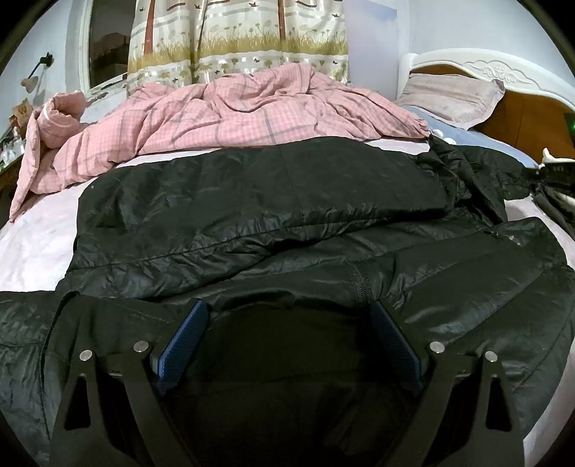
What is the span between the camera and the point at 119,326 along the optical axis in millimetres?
103

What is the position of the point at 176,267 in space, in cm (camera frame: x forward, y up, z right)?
(13.6, -1.9, -7.5)

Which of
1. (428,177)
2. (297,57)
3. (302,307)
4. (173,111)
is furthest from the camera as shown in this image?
(297,57)

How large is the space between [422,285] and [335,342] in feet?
0.26

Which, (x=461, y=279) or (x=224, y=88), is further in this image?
(x=224, y=88)

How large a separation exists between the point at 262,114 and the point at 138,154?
0.36 m

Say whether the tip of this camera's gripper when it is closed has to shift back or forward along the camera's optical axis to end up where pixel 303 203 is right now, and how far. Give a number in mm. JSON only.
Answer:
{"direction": "forward", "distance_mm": 40}

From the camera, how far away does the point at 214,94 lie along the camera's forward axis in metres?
0.54

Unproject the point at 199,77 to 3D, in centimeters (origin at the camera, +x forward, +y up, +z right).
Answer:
(84.2, 83.6, -44.5)

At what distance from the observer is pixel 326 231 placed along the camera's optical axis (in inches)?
6.53

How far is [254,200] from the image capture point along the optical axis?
0.585 ft

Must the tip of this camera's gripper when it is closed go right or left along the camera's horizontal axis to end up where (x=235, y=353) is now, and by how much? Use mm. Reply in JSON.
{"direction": "left", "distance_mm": 25}

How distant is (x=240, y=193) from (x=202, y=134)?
0.35 m

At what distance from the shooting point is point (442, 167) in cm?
24.0

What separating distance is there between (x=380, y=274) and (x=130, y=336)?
0.542ft

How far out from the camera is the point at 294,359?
0.10 metres

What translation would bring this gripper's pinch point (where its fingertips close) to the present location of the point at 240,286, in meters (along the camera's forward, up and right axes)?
(0.000, 0.006, -0.028)

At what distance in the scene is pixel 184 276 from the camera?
0.14m

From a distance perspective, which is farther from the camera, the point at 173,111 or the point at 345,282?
the point at 173,111

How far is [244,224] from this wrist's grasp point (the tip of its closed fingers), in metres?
0.06

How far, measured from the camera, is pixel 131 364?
54mm

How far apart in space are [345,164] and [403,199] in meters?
0.08

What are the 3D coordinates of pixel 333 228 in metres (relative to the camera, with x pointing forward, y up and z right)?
(0.167, 0.009, 0.036)

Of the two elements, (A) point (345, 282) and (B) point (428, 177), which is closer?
(A) point (345, 282)

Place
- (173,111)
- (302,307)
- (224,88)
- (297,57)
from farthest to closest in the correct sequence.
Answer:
1. (297,57)
2. (224,88)
3. (173,111)
4. (302,307)

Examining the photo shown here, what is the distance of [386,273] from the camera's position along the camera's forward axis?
0.451 feet
